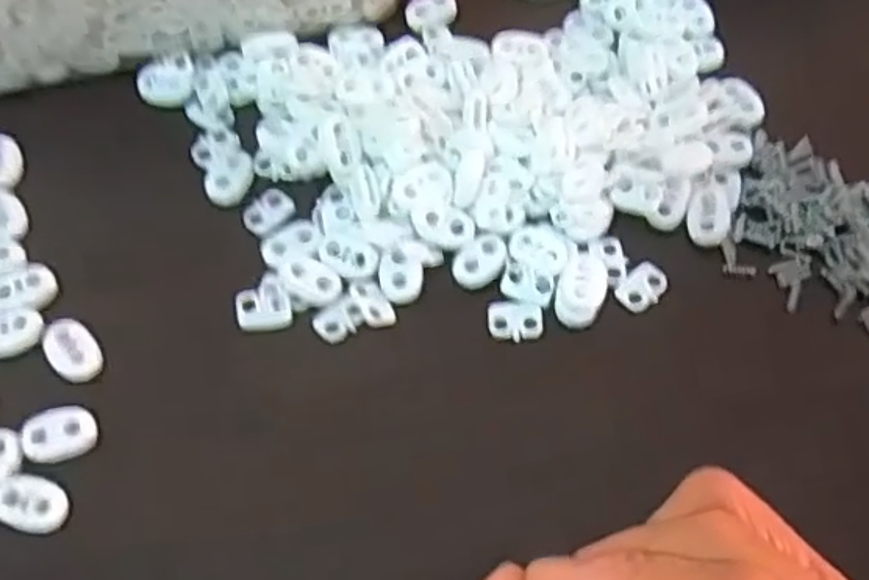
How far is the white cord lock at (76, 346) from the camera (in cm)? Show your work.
Edges: (71, 319), (72, 382)
Actual size: about 2.1 cm
Size in the image = sqrt((72 - 71)^2 + (382 - 319)^2) = 63 px
Focal length: about 890 px
Depth = focal length * actual size / size in the image = 890 * 2.1 / 63 = 29.7 cm
